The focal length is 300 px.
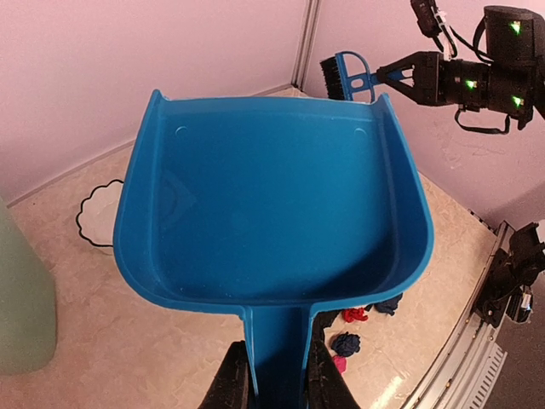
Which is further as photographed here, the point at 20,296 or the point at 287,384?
the point at 20,296

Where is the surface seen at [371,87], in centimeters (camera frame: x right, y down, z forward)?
(14.0, -16.7, 39.1)

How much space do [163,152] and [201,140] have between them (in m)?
0.018

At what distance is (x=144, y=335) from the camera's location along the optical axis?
14.29 inches

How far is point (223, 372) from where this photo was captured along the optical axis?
71mm

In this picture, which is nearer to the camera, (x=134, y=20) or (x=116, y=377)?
(x=116, y=377)

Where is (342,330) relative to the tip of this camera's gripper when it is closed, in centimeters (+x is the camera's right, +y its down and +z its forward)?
(10.0, 13.2, 31.2)

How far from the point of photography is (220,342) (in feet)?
1.233

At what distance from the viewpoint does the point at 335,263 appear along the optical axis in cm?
11.3

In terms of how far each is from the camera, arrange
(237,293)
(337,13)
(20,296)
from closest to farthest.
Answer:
(237,293) < (20,296) < (337,13)

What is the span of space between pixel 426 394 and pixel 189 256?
0.432 metres

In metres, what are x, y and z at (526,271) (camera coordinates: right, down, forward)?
(0.431, 0.113, 0.375)

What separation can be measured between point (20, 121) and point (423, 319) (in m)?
0.798

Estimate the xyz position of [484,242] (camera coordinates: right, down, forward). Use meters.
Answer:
(0.471, 0.084, 0.554)

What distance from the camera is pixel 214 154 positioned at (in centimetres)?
13.1

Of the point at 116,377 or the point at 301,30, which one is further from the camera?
the point at 301,30

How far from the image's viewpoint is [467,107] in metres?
0.297

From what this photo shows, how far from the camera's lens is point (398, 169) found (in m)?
0.124

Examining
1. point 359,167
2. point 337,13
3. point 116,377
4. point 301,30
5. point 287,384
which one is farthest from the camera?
point 301,30

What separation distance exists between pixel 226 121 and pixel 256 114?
0.048 feet

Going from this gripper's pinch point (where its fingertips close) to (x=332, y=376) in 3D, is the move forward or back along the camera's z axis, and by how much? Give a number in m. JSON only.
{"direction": "back", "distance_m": 0.026}

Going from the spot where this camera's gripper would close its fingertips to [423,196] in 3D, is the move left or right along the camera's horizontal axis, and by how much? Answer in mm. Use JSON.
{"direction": "right", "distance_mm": 58}

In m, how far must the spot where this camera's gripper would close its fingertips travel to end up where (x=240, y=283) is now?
0.029

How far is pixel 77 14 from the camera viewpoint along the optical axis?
37.2 cm

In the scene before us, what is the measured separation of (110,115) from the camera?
55.9 centimetres

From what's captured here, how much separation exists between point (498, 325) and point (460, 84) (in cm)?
43.3

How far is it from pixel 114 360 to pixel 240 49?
0.716 metres
